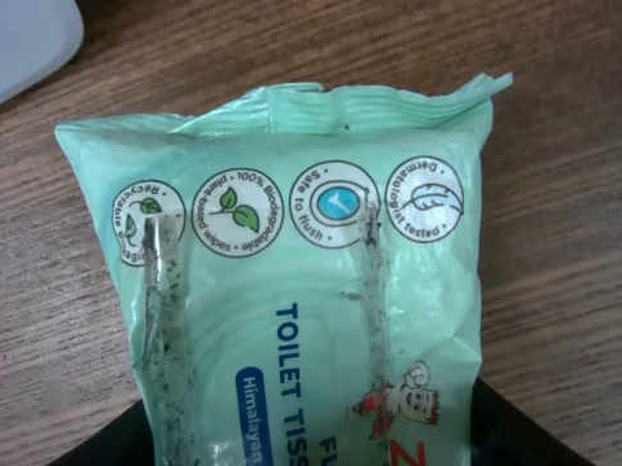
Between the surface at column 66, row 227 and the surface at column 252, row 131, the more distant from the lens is the surface at column 66, row 227.
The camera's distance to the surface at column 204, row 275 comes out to 7.0 centimeters.
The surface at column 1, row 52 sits 9.9 centimeters from the camera.
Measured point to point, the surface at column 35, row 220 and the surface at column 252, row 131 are 7.1 centimeters apart.
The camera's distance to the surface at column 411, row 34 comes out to 10.2 centimeters.
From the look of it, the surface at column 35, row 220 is 11.1 centimeters from the camera.
